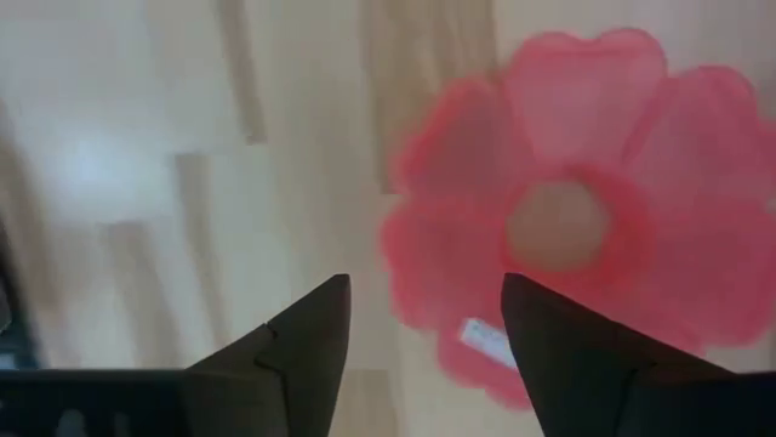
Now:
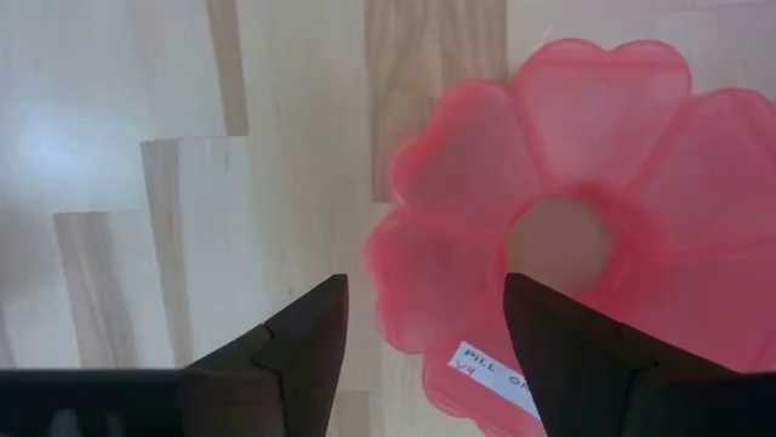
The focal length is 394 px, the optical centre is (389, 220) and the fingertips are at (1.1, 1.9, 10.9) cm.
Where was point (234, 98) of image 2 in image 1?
[250, 108]
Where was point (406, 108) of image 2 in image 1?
[407, 105]
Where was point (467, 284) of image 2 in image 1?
[473, 262]
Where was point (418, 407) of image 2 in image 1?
[433, 378]
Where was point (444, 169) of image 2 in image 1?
[445, 159]
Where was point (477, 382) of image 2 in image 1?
[484, 356]
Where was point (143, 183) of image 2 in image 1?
[174, 193]
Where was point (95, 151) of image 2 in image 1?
[128, 165]
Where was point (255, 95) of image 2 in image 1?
[269, 103]
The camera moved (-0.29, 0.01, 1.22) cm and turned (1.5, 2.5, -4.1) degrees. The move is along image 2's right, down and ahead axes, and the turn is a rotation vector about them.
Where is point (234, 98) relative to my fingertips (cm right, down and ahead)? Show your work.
In image 1: (250, 108)
Lens distortion: small
Corrected for the turn = (250, 108) rotated by (-1.5, -2.5, 4.1) degrees = (240, 107)
Shift in y = 107 - 98 = 9 px, too small to triangulate
Depth by eye ≈ 14.0 cm
Right of the camera = (x - centre x) · depth / focal length = (234 - 389) · 14.0 / 394 = -5.5 cm
Down from the camera = (y - centre y) · depth / focal length = (98 - 220) · 14.0 / 394 = -4.3 cm
Offset = (right, down, depth) - fingertips = (-5.5, -4.3, 14.0) - (1.1, 1.9, 10.9) = (-6.6, -6.2, 3.1) cm
Between the fingers? no
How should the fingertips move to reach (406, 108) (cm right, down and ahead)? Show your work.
In image 1: (407, 105)
Lens distortion: small
Corrected for the turn = (407, 105) rotated by (-1.5, -2.5, 4.1) degrees = (397, 117)
Shift in x = 397 - 406 = -9 px, too small to triangulate
Depth by eye ≈ 13.2 cm
Right of the camera = (x - centre x) · depth / focal length = (406 - 389) · 13.2 / 394 = 0.6 cm
Down from the camera = (y - centre y) · depth / focal length = (108 - 220) · 13.2 / 394 = -3.8 cm
Offset = (right, down, depth) - fingertips = (0.6, -3.8, 13.2) - (1.1, 1.9, 10.9) = (-0.5, -5.7, 2.3) cm
Between the fingers? no
